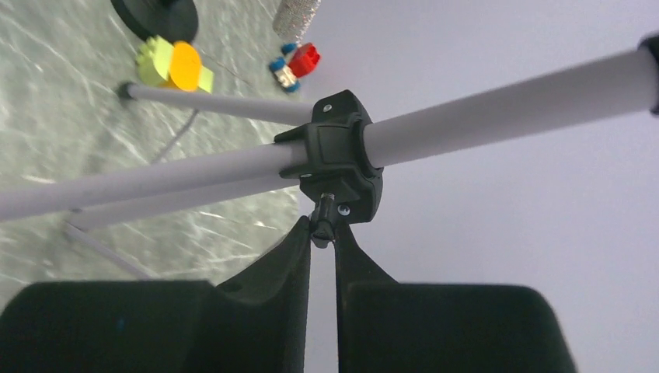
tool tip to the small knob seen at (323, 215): 1.2 centimeters.
